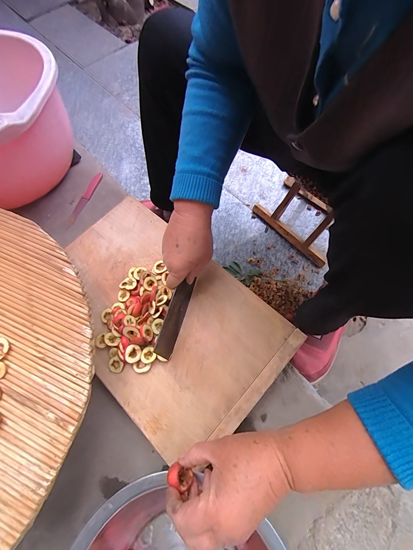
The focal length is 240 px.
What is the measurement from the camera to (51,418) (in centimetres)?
28.9

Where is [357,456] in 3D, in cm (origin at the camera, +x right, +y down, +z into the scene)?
(13.8, 16.6, 22.1)

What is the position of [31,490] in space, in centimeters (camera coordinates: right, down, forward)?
(-19.1, 23.5, 26.3)

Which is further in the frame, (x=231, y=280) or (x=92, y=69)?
(x=92, y=69)

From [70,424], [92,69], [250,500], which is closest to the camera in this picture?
[250,500]

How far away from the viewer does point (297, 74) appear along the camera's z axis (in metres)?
0.239

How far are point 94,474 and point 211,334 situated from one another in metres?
0.278

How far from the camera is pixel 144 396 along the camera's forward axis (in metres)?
0.381

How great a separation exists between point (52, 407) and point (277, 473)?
10.47 inches

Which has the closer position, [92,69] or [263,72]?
[263,72]

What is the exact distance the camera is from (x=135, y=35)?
4.221ft

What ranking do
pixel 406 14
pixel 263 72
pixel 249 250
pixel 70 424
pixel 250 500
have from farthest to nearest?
pixel 249 250
pixel 70 424
pixel 263 72
pixel 250 500
pixel 406 14

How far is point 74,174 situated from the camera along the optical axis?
62.0 centimetres

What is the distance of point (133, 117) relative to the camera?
40.02 inches

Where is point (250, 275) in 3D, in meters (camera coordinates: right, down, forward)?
(0.126, 0.001, 0.689)

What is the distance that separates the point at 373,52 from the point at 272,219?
57.6cm

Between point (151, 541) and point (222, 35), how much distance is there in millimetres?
647

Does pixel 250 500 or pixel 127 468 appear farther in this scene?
pixel 127 468

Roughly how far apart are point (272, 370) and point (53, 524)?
387 millimetres

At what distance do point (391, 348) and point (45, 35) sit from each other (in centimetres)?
207.4

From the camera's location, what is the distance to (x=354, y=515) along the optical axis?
339 millimetres

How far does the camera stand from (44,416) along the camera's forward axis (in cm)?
29.0

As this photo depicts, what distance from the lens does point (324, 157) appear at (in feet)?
0.814
